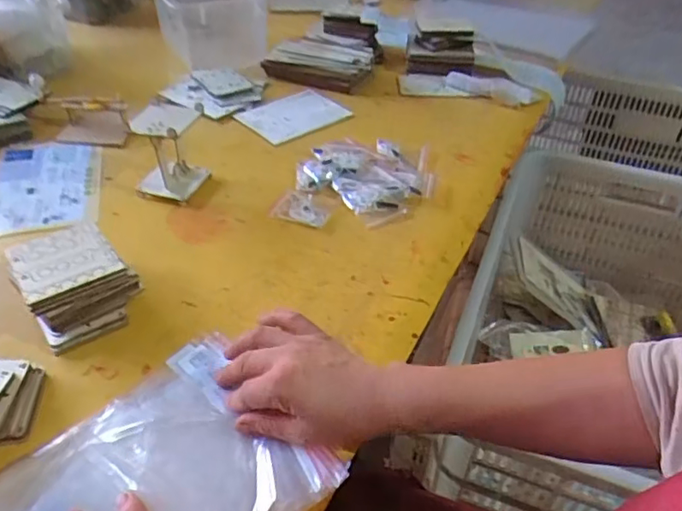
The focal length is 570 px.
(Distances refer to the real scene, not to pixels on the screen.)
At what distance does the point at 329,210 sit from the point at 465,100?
0.392 metres

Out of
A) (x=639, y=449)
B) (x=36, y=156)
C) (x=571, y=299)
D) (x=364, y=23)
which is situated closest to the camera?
(x=639, y=449)

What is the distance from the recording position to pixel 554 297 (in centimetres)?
93.8

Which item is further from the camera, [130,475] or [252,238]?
[252,238]

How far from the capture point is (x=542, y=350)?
3.022 feet

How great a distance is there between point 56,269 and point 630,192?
919 millimetres

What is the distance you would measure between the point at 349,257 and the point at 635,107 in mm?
1042

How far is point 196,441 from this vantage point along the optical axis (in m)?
0.460

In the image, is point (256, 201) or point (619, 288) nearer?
point (256, 201)

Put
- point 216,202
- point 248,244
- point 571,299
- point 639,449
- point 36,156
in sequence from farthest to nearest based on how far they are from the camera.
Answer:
point 571,299
point 36,156
point 216,202
point 248,244
point 639,449

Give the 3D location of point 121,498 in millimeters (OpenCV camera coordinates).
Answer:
(-162, 179, 418)

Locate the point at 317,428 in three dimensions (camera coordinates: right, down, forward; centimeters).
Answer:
(-1.8, 13.3, 43.7)

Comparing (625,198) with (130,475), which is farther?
(625,198)

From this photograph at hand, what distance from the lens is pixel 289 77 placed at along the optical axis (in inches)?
40.52

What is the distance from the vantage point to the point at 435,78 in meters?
1.033

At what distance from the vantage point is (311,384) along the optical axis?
43.3cm

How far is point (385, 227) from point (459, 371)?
280 millimetres

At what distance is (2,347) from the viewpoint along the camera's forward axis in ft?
1.811

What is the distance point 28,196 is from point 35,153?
0.110 metres

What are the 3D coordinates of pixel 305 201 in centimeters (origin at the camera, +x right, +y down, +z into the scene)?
(-4.4, -6.7, 71.0)

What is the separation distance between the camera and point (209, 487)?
1.427 feet

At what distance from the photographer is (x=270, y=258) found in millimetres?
642

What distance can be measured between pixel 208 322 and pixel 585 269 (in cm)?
77.4
